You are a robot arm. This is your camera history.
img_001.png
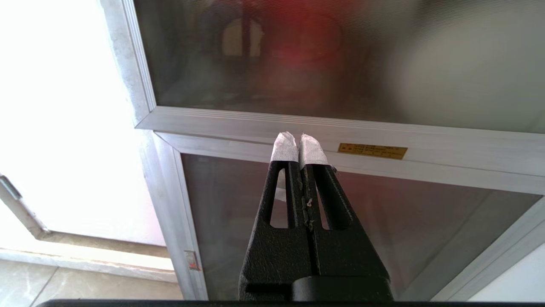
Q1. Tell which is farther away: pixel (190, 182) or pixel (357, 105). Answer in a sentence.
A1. Given pixel (190, 182) and pixel (357, 105), the farther one from the lens is pixel (190, 182).

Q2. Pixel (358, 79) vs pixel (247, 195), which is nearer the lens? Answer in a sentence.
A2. Of the two, pixel (358, 79) and pixel (247, 195), the one nearest the camera is pixel (358, 79).

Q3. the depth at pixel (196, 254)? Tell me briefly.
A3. The camera sees pixel (196, 254) at a depth of 64.5 centimeters.

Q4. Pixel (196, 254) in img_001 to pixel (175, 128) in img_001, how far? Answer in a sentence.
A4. The vector from pixel (196, 254) in img_001 to pixel (175, 128) in img_001 has a length of 36.9 centimeters.

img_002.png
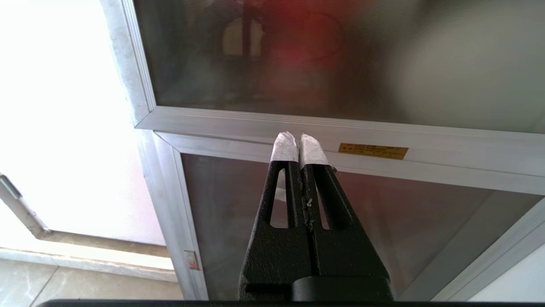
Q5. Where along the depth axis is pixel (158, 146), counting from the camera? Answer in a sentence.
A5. Seen from the camera, pixel (158, 146) lies at a depth of 42.2 centimeters.

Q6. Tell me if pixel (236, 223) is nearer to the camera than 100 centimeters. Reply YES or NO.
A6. YES

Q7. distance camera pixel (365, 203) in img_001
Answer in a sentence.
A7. The camera sees pixel (365, 203) in img_001 at a depth of 49.4 centimeters.

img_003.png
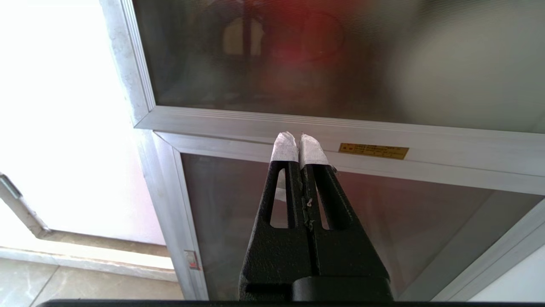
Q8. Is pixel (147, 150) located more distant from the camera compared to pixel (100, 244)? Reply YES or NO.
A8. NO

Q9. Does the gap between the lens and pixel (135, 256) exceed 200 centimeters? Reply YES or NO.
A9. NO

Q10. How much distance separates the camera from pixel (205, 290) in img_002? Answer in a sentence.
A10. The camera is separated from pixel (205, 290) in img_002 by 78.4 centimeters.

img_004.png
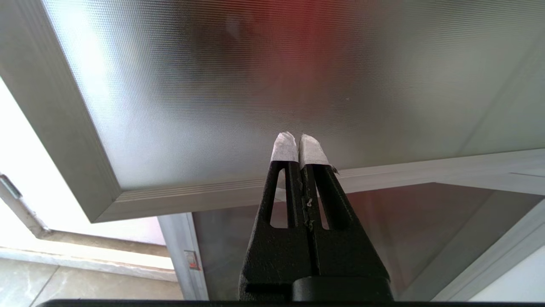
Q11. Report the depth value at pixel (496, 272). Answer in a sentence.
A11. Relative to the camera, pixel (496, 272) sits at a depth of 65.8 centimeters.

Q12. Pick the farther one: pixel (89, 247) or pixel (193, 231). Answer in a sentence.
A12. Seen from the camera, of pixel (89, 247) and pixel (193, 231) the further one is pixel (89, 247).

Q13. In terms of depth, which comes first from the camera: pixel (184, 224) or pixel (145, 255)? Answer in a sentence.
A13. Of pixel (184, 224) and pixel (145, 255), the one in front from the camera's view is pixel (184, 224).

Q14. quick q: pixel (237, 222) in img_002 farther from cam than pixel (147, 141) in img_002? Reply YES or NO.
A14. YES

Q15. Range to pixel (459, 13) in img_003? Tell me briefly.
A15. The depth of pixel (459, 13) in img_003 is 29.1 centimeters.

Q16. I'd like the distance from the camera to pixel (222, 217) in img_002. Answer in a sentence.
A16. The camera sees pixel (222, 217) in img_002 at a depth of 54.4 centimeters.

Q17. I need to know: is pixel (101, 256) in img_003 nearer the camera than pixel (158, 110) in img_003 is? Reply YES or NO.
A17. NO

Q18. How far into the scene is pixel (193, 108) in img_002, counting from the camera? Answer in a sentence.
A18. The picture puts pixel (193, 108) in img_002 at a depth of 41.1 centimeters.

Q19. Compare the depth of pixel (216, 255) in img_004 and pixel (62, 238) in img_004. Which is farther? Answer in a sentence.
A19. Out of pixel (216, 255) in img_004 and pixel (62, 238) in img_004, the one further from the camera is pixel (62, 238) in img_004.

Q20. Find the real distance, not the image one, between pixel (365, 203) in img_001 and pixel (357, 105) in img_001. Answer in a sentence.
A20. The distance from pixel (365, 203) in img_001 to pixel (357, 105) in img_001 is 20.1 centimeters.

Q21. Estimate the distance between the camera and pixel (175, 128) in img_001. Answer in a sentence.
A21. The distance from the camera to pixel (175, 128) in img_001 is 39.9 centimeters.

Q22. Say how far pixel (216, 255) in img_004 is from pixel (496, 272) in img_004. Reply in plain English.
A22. Straight-line distance, pixel (216, 255) in img_004 to pixel (496, 272) in img_004: 67.0 centimeters.

